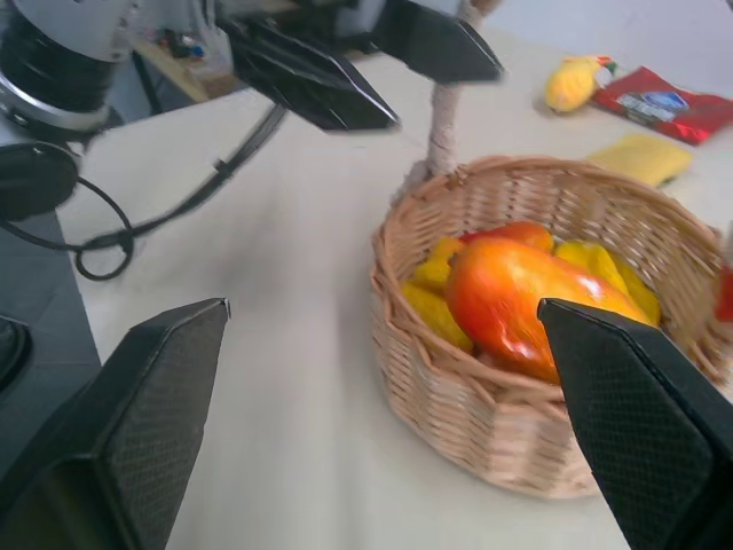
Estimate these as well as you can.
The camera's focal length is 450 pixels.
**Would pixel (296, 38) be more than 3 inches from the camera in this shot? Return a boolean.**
true

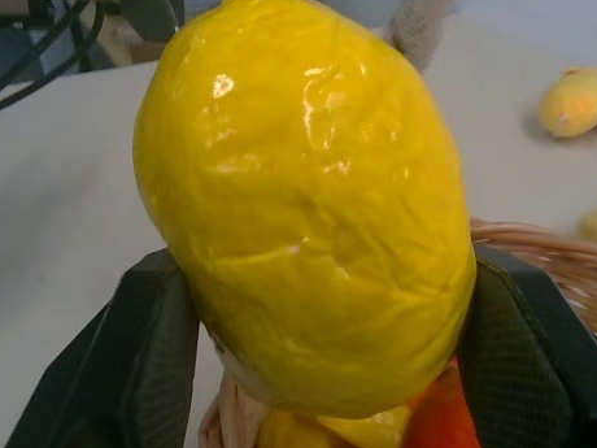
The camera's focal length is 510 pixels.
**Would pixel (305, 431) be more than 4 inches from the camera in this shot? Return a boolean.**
true

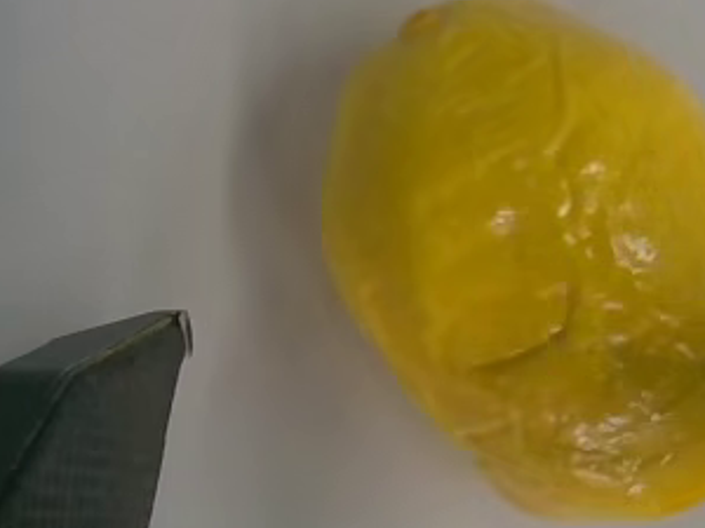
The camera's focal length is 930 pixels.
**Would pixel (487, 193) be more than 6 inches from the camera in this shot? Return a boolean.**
false

